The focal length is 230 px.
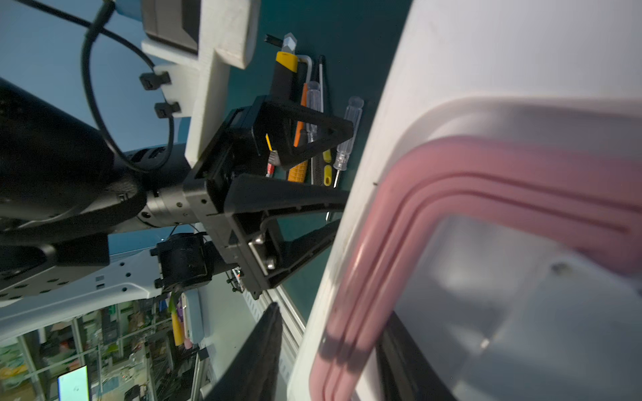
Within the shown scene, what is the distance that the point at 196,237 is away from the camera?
410 millimetres

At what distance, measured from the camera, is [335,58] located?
0.830 feet

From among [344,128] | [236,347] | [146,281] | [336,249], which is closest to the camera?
[336,249]

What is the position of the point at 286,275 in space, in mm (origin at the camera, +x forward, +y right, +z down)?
(129, -20, 46)

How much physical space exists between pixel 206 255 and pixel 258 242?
35.3 cm

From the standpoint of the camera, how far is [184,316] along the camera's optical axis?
2.480 ft

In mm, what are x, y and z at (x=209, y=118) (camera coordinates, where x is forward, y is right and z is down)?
(127, -63, -38)

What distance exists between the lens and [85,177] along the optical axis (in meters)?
0.125

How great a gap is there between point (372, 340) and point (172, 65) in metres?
0.151

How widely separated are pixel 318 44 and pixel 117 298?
41.2 cm

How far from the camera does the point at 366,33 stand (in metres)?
0.222

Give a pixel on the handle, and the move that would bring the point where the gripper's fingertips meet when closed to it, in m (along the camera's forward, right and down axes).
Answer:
[365, 263], offset (-0.021, 0.015, -0.028)

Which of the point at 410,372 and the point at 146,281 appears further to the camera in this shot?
the point at 146,281

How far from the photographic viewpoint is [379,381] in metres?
0.088

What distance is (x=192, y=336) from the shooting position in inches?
28.47

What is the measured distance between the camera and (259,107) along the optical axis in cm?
17.5

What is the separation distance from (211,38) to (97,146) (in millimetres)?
92

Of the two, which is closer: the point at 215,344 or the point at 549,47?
the point at 549,47
